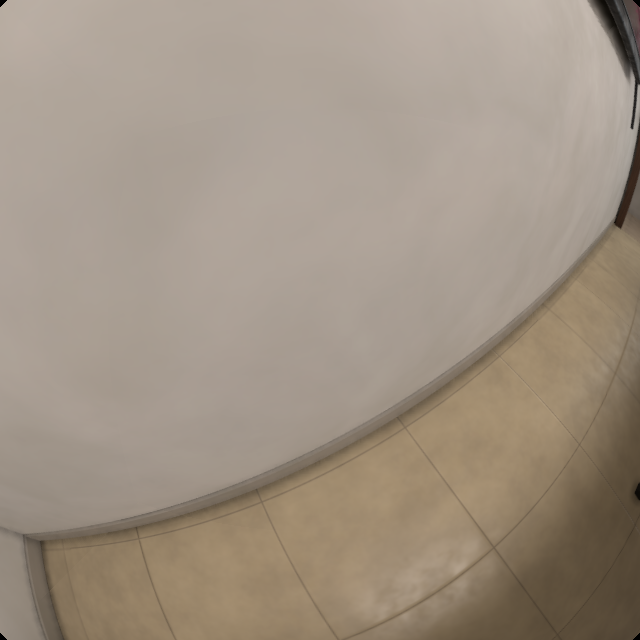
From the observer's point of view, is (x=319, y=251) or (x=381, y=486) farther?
(x=381, y=486)

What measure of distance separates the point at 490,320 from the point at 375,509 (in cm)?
59.6

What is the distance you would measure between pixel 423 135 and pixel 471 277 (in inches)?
12.06

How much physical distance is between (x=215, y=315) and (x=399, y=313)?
0.268 m

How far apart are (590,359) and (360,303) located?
113.8 centimetres

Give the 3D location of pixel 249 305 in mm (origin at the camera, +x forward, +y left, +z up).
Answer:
(263, 70, 14)

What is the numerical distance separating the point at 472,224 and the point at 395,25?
29.9 cm

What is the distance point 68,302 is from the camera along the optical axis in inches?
6.34

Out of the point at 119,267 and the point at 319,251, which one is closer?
the point at 119,267

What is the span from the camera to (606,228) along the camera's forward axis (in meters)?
1.265

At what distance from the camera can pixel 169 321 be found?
0.749 feet

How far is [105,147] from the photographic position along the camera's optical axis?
0.377 feet

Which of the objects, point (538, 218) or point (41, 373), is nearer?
point (41, 373)

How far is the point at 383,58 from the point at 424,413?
0.806 m

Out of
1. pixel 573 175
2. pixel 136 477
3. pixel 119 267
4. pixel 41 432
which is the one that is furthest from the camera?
pixel 573 175

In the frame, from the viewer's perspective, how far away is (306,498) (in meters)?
0.601

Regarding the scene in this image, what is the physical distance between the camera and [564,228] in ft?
1.965

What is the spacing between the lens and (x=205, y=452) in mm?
404

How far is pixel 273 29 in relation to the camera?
0.357 ft

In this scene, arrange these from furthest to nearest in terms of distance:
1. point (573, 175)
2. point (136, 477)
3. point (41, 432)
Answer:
point (573, 175), point (136, 477), point (41, 432)

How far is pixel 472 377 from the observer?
0.778 meters

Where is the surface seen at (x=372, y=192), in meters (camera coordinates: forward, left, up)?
(0.243, -0.052, 0.126)

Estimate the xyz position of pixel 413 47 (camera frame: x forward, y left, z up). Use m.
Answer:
(0.147, -0.087, 0.253)
